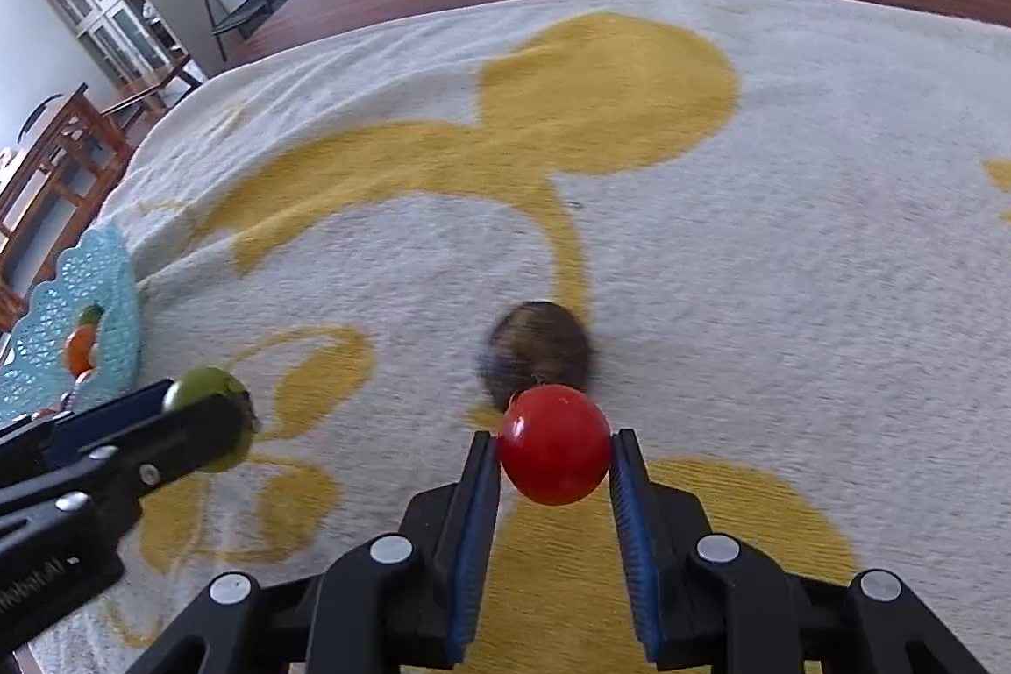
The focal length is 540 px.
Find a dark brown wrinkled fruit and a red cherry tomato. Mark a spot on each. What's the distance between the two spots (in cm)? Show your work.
Dark brown wrinkled fruit: at (537, 342), depth ≈ 17.3 cm
Red cherry tomato: at (551, 441), depth ≈ 11.3 cm
Offset in the image plane ≈ 1.8 cm
Depth offset = 17.3 − 11.3 = 6.0 cm
Distance = √(offset in the image plane² + depth offset²) = √(1.8² + 6.0²) = 6.3 cm
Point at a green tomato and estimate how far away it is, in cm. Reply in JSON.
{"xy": [206, 381], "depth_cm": 14.6}
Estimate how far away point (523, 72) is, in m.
0.297
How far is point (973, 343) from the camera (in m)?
0.149
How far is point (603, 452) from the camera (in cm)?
11.5
